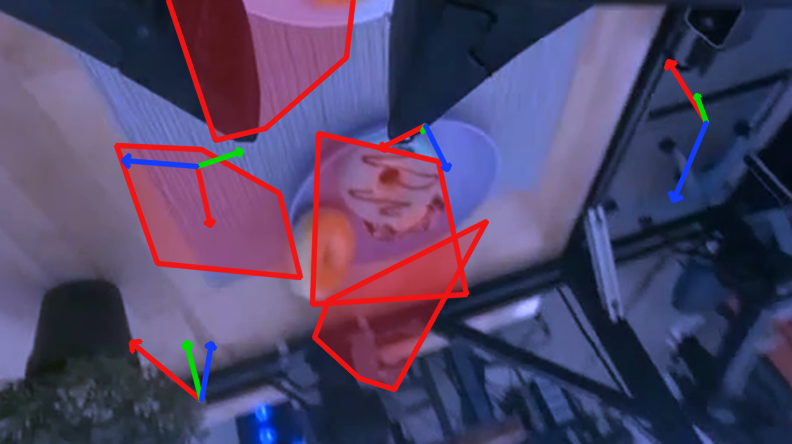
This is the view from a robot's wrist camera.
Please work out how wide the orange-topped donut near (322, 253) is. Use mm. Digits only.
60

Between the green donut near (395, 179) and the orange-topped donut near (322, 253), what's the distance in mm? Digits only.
97

